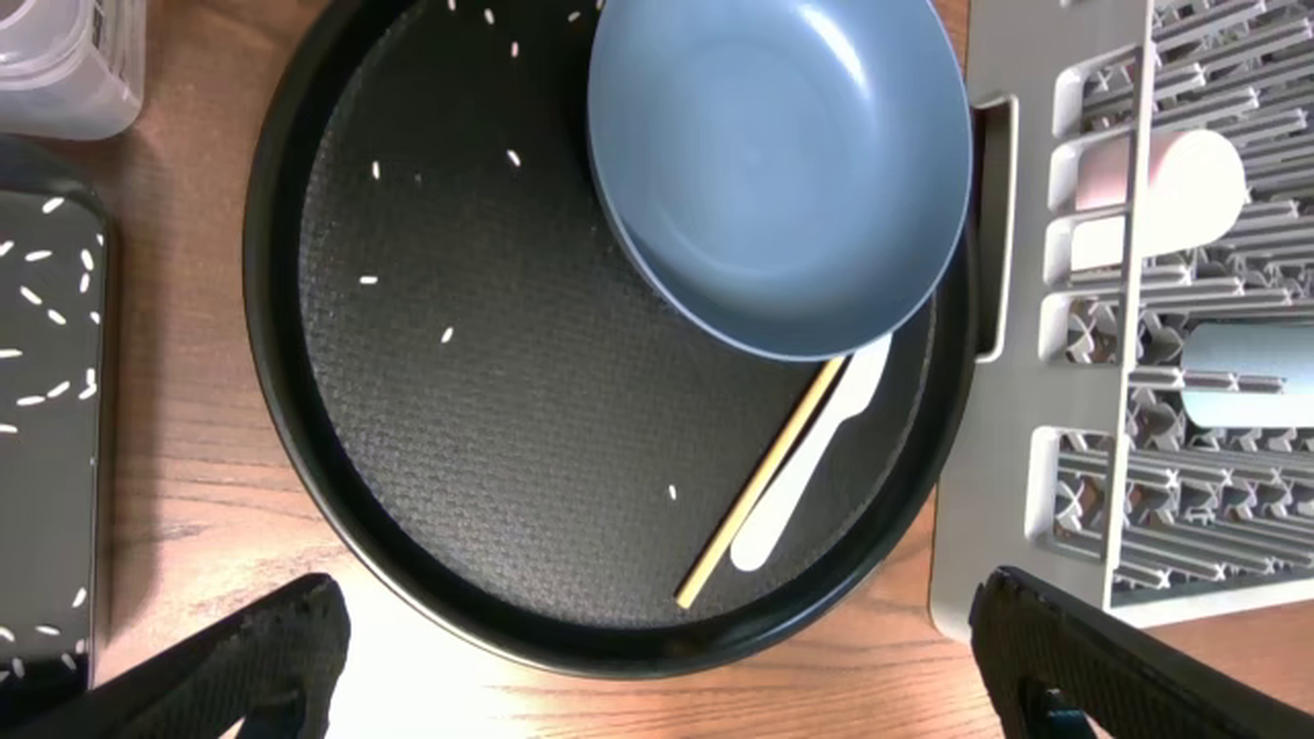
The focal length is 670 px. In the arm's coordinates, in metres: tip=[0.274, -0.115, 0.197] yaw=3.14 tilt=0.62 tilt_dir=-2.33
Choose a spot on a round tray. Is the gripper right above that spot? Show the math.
Round tray: pixel (526, 430)
Spot straight below the gripper: (445, 442)
Error right in the image: about 0.034 m
Error up in the image: about 0.004 m
Image right, in the arm's axes = (cos(yaw), sin(yaw)) = (cos(3.14), sin(3.14)) = (-1.000, 0.002)
Image up, in the arm's axes = (-sin(yaw), cos(yaw)) = (-0.002, -1.000)
Move = error right * image right + error up * image up = 0.034 * (-1.000, 0.002) + 0.004 * (-0.002, -1.000) = (-0.034, -0.004) m
New position = tip + move = (0.274, -0.115) + (-0.034, -0.004) = (0.240, -0.119) m
Length of the move = sqrt((-0.034)^2 + (-0.004)^2) = 0.034 m
Lined up (within 0.02 m)? 0.034 >= 0.02, so no
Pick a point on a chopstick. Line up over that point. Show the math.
Chopstick: pixel (736, 516)
Spot straight below the gripper: (445, 442)
Error right in the image: about 0.139 m
Error up in the image: about -0.043 m
Image right, in the arm's axes = (cos(yaw), sin(yaw)) = (cos(3.14), sin(3.14)) = (-1.000, 0.002)
Image up, in the arm's axes = (-sin(yaw), cos(yaw)) = (-0.002, -1.000)
Move = error right * image right + error up * image up = 0.139 * (-1.000, 0.002) + (-0.043) * (-0.002, -1.000) = (-0.139, 0.043) m
New position = tip + move = (0.274, -0.115) + (-0.139, 0.043) = (0.135, -0.072) m
Length of the move = sqrt((-0.139)^2 + 0.043^2) = 0.145 m
Lined up before the move (within 0.02 m)? 0.145 >= 0.02, so no
